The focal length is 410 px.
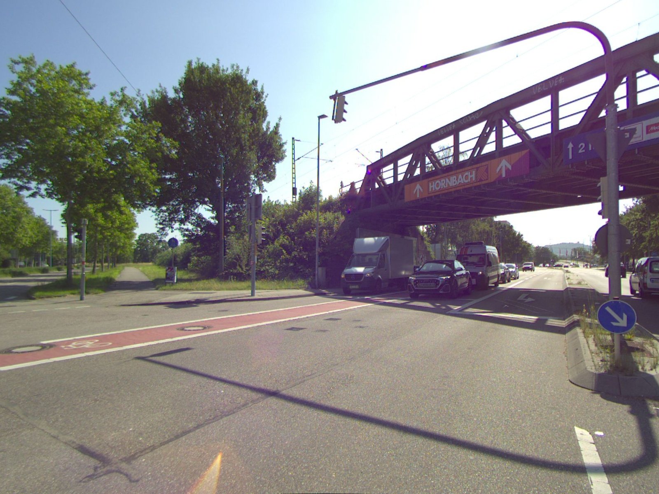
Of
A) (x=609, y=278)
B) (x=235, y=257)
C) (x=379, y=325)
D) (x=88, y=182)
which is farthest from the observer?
(x=235, y=257)

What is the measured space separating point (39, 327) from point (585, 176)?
68.1 feet

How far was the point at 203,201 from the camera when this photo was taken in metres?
30.2

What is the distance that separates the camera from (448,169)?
23316mm

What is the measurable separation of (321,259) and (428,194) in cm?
794

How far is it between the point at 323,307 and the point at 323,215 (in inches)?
653

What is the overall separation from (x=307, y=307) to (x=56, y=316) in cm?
800

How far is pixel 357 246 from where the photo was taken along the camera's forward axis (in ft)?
74.1

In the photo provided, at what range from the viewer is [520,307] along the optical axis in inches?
546

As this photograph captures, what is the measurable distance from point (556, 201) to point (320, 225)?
1534 centimetres

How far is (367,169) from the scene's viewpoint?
30.5 m

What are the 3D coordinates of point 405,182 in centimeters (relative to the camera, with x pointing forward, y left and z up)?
(2633, -493, 400)

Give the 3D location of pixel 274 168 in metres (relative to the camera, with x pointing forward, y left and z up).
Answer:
(38.93, 5.27, 7.26)

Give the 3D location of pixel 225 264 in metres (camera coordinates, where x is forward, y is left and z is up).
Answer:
(29.71, 7.69, -1.21)

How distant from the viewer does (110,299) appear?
1808 cm

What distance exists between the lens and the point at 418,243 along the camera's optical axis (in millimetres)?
43867

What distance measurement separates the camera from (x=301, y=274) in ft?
84.3

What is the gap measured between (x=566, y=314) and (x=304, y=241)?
1883 centimetres

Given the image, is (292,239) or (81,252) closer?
(81,252)

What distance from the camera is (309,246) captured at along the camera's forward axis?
27.9 metres

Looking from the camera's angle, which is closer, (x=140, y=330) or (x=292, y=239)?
(x=140, y=330)

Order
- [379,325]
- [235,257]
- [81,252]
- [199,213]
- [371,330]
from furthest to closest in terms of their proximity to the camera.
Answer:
[199,213] → [235,257] → [81,252] → [379,325] → [371,330]

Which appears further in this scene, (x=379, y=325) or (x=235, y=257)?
(x=235, y=257)
